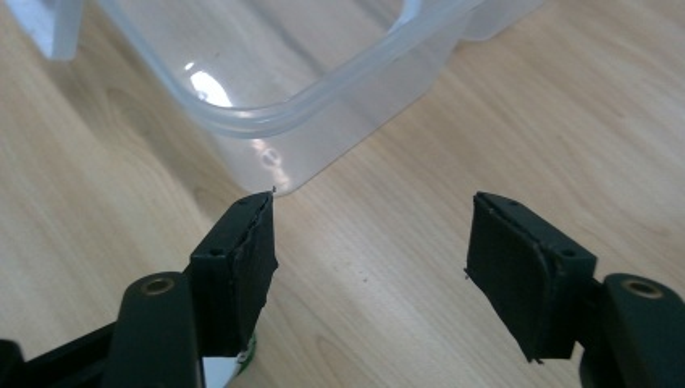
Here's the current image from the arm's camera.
So how far away from us is the spot at pixel x=209, y=120 in this picture? About 5.2 inches
Work out whether the spot at pixel x=170, y=130 or the spot at pixel x=432, y=25 is the more distant one. The spot at pixel x=170, y=130
If I'm looking through this camera, how far away is the spot at pixel x=241, y=293? About 2.9 inches
How far is it from the spot at pixel x=600, y=67 over to the spot at pixel x=170, y=130? About 13.4 inches
Distance from camera: which is greater, the spot at pixel x=113, y=141 or the spot at pixel x=600, y=67? The spot at pixel x=600, y=67
